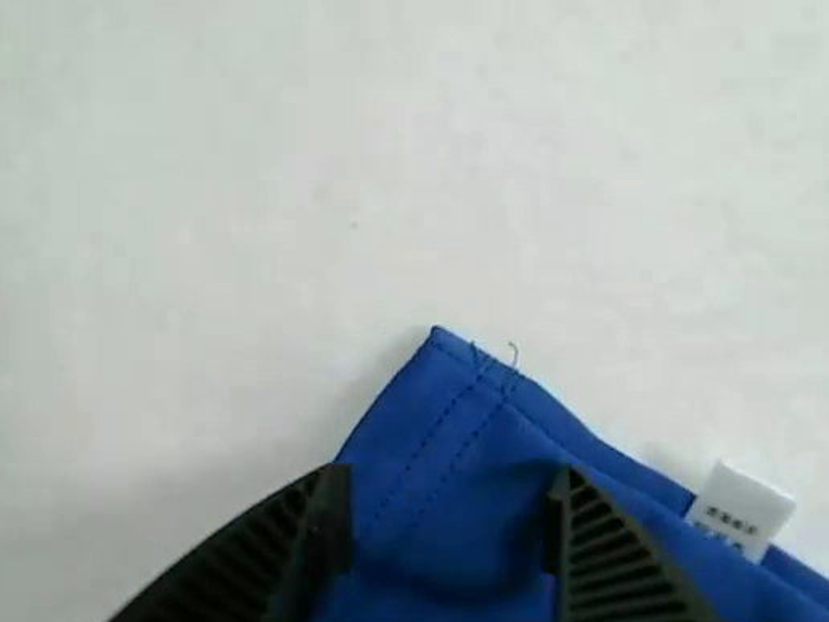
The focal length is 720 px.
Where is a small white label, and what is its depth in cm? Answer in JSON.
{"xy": [739, 510], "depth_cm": 13.8}
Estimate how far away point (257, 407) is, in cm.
14.4
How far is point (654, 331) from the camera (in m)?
0.143
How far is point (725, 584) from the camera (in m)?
0.134
